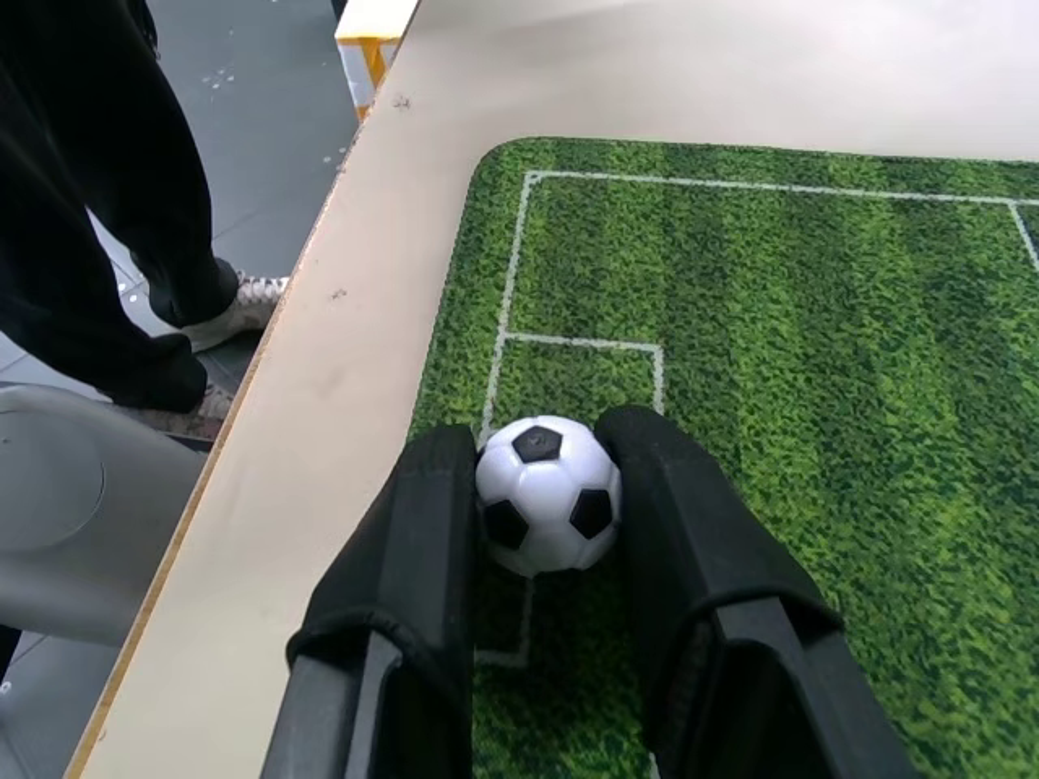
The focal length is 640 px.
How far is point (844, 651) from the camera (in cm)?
5.7
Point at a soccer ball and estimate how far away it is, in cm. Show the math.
Pixel: (546, 477)
Edges: (538, 418), (561, 569)
Size in the image = √((561 - 538)² + (569 - 418)²) = 153 px
Actual size ≈ 2.0 cm
Depth = focal length · actual size / size in the image = 640 · 2.0 / 153 = 8.4 cm
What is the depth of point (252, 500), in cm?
10.4
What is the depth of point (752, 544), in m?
0.063
